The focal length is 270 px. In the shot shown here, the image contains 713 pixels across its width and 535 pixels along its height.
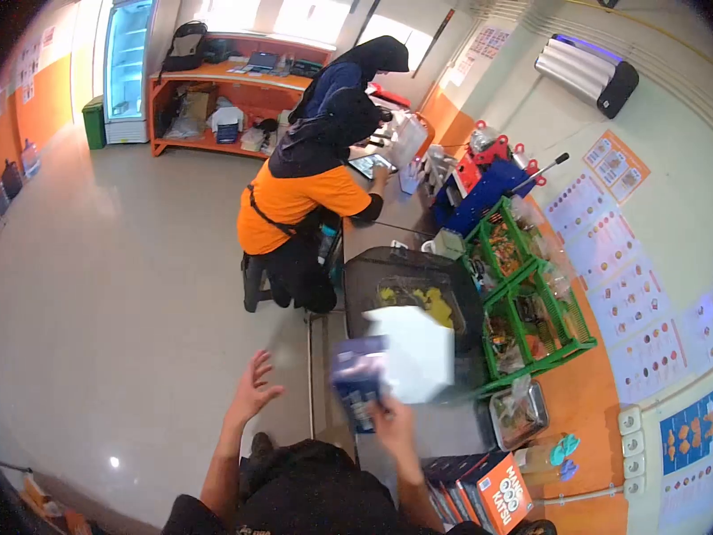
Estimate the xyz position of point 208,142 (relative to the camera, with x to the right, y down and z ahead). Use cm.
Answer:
(-131.5, -111.0, 198.1)

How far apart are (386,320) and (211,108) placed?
269.2 centimetres

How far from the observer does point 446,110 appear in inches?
65.81

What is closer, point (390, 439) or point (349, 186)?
point (390, 439)

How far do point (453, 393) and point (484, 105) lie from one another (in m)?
1.637

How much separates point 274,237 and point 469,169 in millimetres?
842

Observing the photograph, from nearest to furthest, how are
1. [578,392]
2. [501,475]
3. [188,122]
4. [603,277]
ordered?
[501,475] < [603,277] < [578,392] < [188,122]

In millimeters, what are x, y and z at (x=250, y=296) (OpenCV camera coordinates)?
(-590, 154, 1440)

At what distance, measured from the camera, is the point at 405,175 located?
1267mm

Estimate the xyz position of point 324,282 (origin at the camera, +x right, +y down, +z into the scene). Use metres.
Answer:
(-0.183, 0.086, 1.560)

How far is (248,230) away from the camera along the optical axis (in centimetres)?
109.7

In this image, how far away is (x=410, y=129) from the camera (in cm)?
131.8

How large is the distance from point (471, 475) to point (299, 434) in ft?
3.217

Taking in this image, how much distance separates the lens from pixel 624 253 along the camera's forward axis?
587 millimetres

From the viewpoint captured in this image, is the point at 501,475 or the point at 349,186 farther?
the point at 349,186

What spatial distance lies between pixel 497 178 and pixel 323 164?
0.676 metres

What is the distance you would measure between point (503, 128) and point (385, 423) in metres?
1.541

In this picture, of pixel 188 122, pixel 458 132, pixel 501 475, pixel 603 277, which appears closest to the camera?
pixel 501 475

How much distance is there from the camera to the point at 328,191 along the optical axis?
3.068 feet

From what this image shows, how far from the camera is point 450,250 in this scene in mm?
972

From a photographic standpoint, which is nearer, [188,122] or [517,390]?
[517,390]

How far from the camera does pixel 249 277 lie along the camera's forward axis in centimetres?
136.8

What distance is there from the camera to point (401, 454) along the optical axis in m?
0.367
